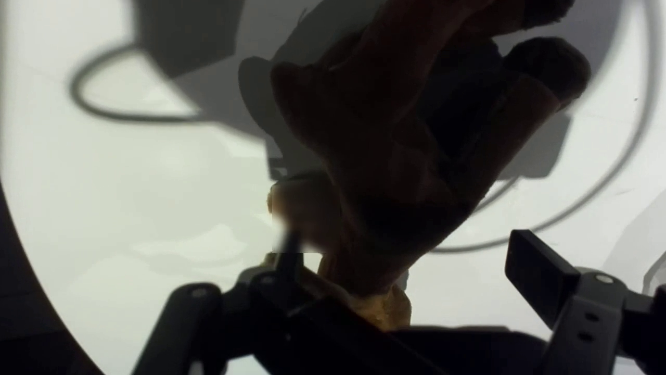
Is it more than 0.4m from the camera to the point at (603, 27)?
no

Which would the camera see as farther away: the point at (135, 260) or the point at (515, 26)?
the point at (135, 260)

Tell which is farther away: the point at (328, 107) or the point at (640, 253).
the point at (640, 253)

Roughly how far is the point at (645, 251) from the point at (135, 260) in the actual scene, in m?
0.357m

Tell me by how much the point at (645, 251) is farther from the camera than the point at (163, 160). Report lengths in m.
0.061m

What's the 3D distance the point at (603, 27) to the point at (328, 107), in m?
0.138m

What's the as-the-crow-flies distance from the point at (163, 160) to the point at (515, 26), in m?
0.184m

